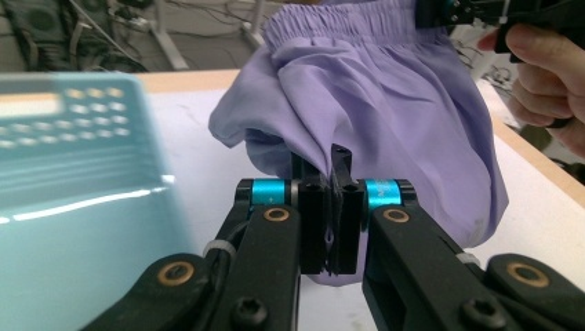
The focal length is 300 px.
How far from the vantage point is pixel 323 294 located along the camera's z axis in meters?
0.272

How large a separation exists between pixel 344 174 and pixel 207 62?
182.0 centimetres

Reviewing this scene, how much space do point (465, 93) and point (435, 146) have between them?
51mm

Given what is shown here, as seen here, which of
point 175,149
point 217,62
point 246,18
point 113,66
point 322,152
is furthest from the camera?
point 246,18

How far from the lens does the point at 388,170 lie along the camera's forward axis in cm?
14.0

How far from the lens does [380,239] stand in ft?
0.232

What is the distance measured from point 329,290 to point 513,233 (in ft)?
0.952

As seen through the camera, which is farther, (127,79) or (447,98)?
(127,79)

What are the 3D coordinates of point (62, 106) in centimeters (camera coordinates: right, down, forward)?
(-20.5, -5.2, 26.4)

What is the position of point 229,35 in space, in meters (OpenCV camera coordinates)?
(-0.427, -0.885, 2.023)

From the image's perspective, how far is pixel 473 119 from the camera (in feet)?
0.612

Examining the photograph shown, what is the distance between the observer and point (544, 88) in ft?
0.701

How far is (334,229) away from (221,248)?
3.6 centimetres

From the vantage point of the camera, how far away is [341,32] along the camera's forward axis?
0.177m

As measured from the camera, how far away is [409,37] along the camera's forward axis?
0.195 meters

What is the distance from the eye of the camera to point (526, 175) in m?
0.506

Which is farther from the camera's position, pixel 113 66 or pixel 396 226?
pixel 113 66
